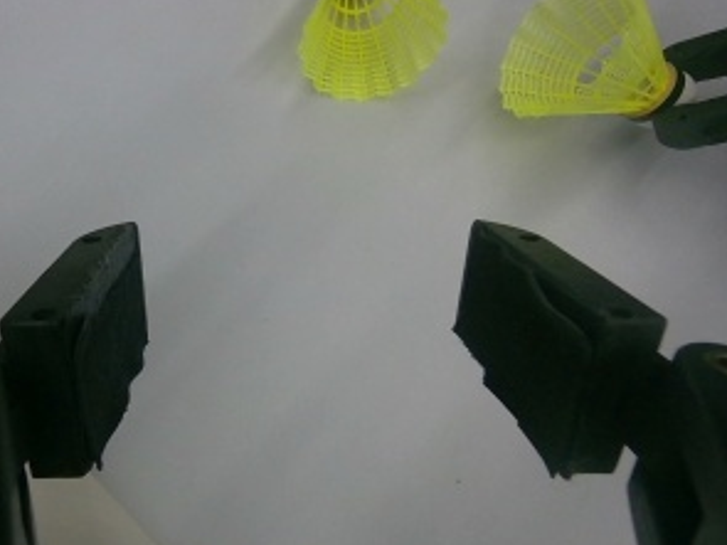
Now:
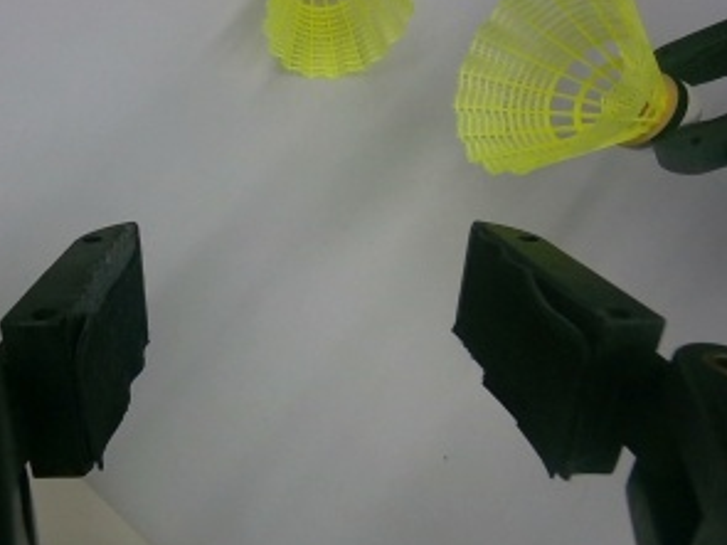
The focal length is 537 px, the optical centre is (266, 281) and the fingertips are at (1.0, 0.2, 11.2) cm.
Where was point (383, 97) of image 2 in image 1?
[409, 120]
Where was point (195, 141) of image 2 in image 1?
[220, 155]
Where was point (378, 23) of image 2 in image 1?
[409, 49]
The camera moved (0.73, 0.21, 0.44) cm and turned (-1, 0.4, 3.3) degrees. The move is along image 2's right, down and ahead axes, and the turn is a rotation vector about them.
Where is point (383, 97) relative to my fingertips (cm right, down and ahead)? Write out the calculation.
In image 1: (409, 120)
Lens distortion: small
With the camera's turn undone = (409, 120) rotated by (1, -0.4, -3.3) degrees = (396, 102)
Parallax in x = 396 - 383 = 13 px
Pixels from centre = 396 - 266 = 130 px
Depth = (focal length * move right - pixels from centre * move ahead) / parallax = (537 * 0.73 - 130 * 0.44) / 13 = (392.01 - 57.2) / 13 = 334.81 / 13 = 25.8 cm
Right of the camera = (x - centre x) * depth / focal length = (383 - 266) * 25.8 / 537 = 5.6 cm
Down from the camera = (y - centre y) * depth / focal length = (97 - 281) * 25.8 / 537 = -8.8 cm
From the fingertips = (right, down, depth) - fingertips = (5.6, -8.8, 25.8) - (1.0, 0.2, 11.2) = (4.6, -9.0, 14.6) cm
Between the fingers? no
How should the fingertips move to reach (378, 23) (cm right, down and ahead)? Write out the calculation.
In image 1: (409, 49)
Lens distortion: small
With the camera's turn undone = (409, 49) rotated by (1, -0.4, -3.3) degrees = (392, 30)
Parallax in x = 392 - 378 = 14 px
Pixels from centre = 392 - 266 = 126 px
Depth = (focal length * move right - pixels from centre * move ahead) / parallax = (537 * 0.73 - 126 * 0.44) / 14 = (392.01 - 55.44) / 14 = 336.57 / 14 = 24.0 cm
Right of the camera = (x - centre x) * depth / focal length = (378 - 266) * 24.0 / 537 = 5.0 cm
Down from the camera = (y - centre y) * depth / focal length = (23 - 281) * 24.0 / 537 = -11.5 cm
From the fingertips = (right, down, depth) - fingertips = (5.0, -11.5, 24.0) - (1.0, 0.2, 11.2) = (4.0, -11.7, 12.8) cm
Between the fingers? no
